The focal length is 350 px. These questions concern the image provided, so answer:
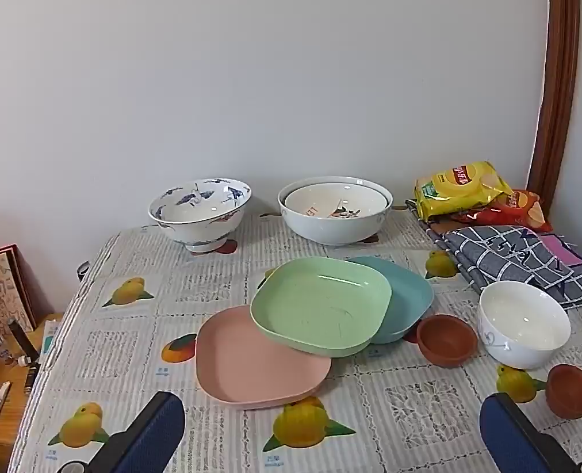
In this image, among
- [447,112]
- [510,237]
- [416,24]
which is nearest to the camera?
[510,237]

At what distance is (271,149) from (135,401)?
500mm

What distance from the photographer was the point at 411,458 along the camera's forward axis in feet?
0.842

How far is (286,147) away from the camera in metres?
0.674

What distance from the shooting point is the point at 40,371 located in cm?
36.7

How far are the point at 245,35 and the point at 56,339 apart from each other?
0.584m

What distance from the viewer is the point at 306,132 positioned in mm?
664

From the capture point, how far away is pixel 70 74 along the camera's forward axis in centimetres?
55.1

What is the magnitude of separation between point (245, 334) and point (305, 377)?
0.096 metres

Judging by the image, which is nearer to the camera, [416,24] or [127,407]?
[127,407]

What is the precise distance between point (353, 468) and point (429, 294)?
24.4cm

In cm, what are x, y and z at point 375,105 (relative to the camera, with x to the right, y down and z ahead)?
(15.8, -26.3, 64.9)

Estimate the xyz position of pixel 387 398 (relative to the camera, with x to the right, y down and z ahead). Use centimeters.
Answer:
(9.6, 16.2, 32.1)

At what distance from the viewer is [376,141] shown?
26.83 inches

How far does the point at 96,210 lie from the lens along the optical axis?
680 millimetres

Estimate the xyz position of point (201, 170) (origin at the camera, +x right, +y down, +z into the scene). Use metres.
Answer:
(-0.176, -0.133, 0.675)

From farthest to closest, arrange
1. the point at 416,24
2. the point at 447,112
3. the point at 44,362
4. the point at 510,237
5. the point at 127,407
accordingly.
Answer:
the point at 447,112, the point at 416,24, the point at 510,237, the point at 44,362, the point at 127,407

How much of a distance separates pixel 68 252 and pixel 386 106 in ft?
2.475

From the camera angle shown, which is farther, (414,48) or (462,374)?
(414,48)

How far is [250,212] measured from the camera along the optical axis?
71.8cm

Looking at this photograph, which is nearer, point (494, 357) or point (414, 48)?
point (494, 357)

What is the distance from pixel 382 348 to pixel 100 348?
36.1 centimetres

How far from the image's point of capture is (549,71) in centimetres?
59.1
